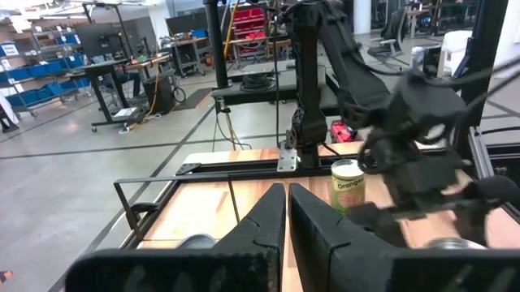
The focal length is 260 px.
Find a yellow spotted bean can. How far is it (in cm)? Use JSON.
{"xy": [347, 193], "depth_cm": 51.2}
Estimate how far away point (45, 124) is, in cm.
473.1
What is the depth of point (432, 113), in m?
0.296
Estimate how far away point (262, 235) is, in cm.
6.3
